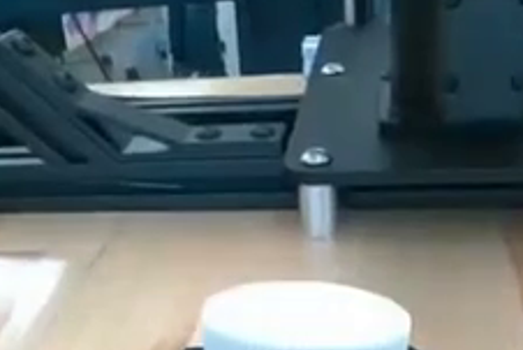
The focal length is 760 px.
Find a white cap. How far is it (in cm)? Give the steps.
Pixel: (301, 339)
Edge pixels: (204, 339), (408, 339)
Span in the image = 408 − 204 = 204 px
Physical span ≈ 2.6 cm
Depth = focal length × physical span ÷ span in the image = 760 × 2.6 ÷ 204 = 9.7 cm
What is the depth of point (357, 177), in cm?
25.1
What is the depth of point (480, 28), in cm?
24.9
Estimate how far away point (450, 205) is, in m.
0.279
